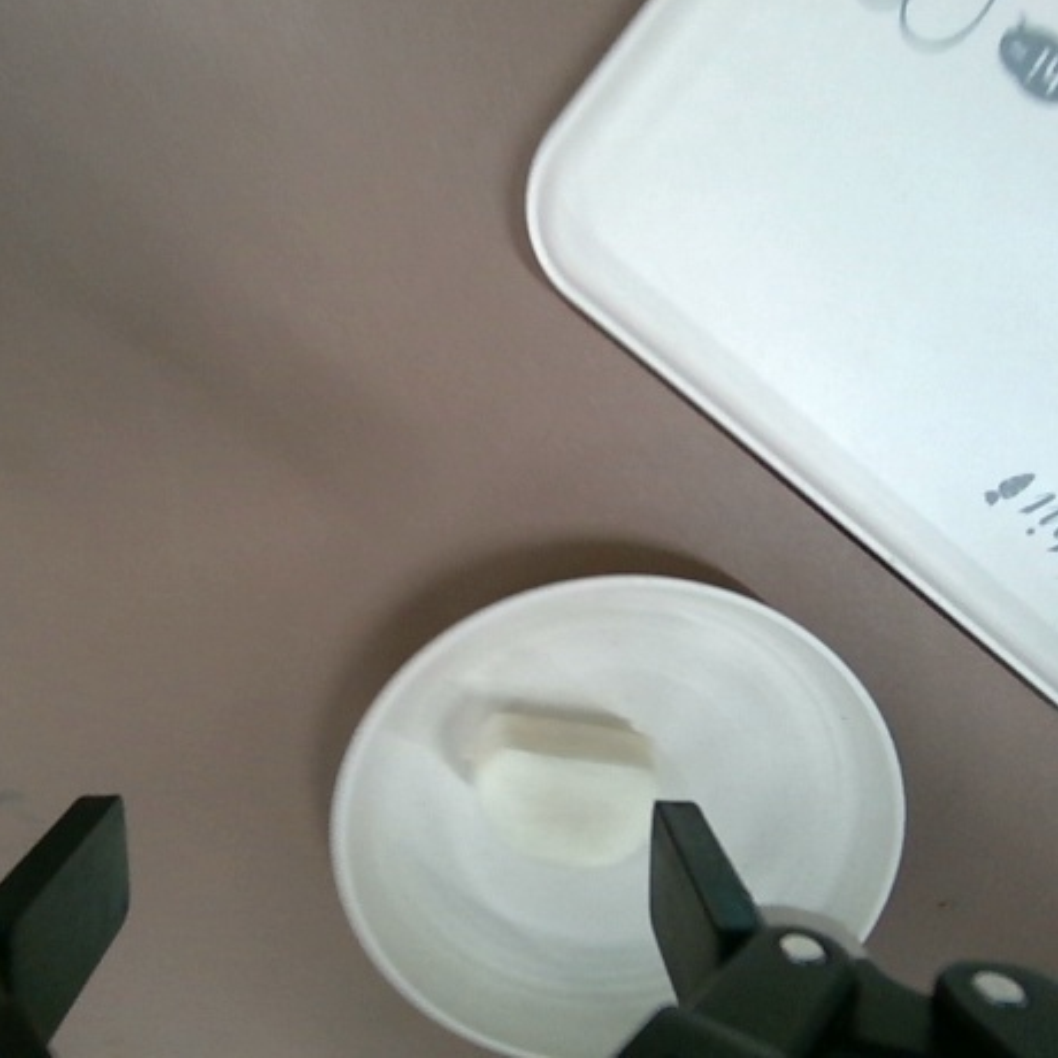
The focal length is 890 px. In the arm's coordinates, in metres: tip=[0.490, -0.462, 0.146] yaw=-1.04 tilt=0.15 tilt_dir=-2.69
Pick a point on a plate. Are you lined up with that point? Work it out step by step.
Plate: pixel (525, 953)
Going straight down, the gripper lands at: (419, 594)
Error right in the picture ≈ 0.037 m
Error up in the picture ≈ -0.142 m
Picture right, in the arm's axes = (cos(yaw), sin(yaw)) = (cos(-1.04), sin(-1.04)) = (0.506, -0.862)
Picture up, in the arm's axes = (-sin(yaw), cos(yaw)) = (0.862, 0.506)
Move = error right × picture right + error up × picture up = 0.037 × (0.506, -0.862) + (-0.142) × (0.862, 0.506) = (-0.104, -0.104) m
Goal = tip + move = (0.490, -0.462) + (-0.104, -0.104) = (0.386, -0.566) m
Length of the move = √((-0.104)² + (-0.104)²) = 0.147 m
Lined up (within 0.02 m)? 0.147 ≥ 0.02, so no
